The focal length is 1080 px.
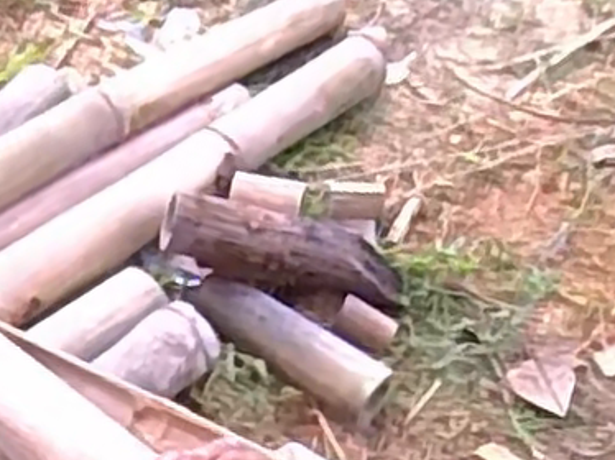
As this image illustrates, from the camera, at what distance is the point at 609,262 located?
103.5cm

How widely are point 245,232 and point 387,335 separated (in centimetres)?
15.3

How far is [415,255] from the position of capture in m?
1.00

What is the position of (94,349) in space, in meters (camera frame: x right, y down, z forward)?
(-0.169, 0.095, 0.847)

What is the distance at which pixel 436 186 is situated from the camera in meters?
1.08

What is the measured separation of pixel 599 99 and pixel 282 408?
533mm

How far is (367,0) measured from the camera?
1.32 metres

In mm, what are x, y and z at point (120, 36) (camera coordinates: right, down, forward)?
(-211, -218, 1211)

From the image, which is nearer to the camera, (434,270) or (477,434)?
(477,434)

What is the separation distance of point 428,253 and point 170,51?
1.239ft

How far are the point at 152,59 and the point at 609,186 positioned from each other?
495 millimetres

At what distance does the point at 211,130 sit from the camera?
102.8 centimetres

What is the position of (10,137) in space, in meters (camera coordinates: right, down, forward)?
(-0.267, -0.083, 0.959)

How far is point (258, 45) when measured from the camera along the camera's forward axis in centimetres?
116.0

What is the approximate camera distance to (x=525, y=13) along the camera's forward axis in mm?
1301

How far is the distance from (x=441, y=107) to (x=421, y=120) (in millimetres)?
28

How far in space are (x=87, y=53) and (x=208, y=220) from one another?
40.4 centimetres

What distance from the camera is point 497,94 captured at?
1.20 meters

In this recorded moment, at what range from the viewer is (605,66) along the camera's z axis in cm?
123.9

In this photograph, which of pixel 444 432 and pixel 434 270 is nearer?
pixel 444 432
